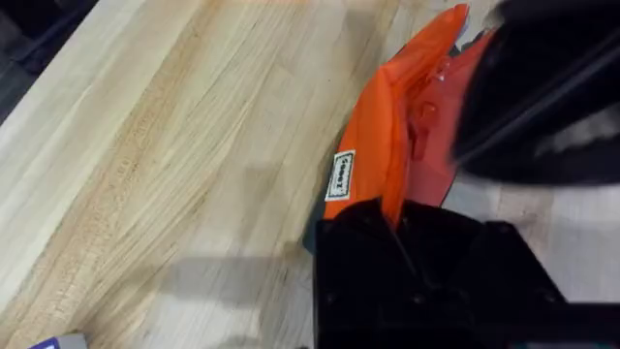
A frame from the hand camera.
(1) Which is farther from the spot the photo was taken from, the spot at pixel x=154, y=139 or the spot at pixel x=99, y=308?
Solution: spot at pixel x=154, y=139
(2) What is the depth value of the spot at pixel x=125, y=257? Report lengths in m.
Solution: 0.261
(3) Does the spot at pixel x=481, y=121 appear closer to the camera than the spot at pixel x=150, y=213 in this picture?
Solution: yes
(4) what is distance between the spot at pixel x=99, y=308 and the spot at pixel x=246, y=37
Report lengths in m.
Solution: 0.257
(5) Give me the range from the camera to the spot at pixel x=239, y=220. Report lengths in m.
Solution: 0.277
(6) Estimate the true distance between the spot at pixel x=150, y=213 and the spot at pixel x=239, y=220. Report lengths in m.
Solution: 0.068
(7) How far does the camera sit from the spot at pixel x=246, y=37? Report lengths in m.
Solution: 0.335
